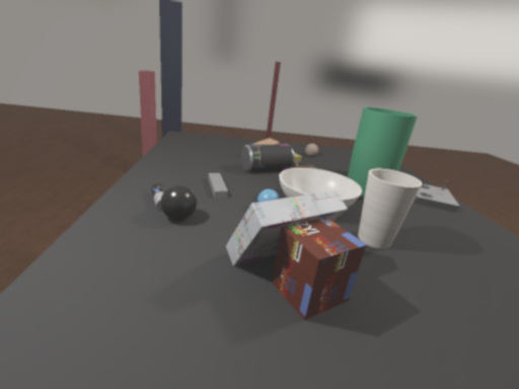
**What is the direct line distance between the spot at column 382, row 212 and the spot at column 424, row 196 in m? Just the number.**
0.324

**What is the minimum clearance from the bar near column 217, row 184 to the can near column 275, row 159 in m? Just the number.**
0.080

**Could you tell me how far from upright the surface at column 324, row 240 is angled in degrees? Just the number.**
90

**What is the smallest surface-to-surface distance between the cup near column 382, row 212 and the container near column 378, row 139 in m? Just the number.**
0.141

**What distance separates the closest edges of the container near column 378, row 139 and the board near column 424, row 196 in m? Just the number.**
0.056

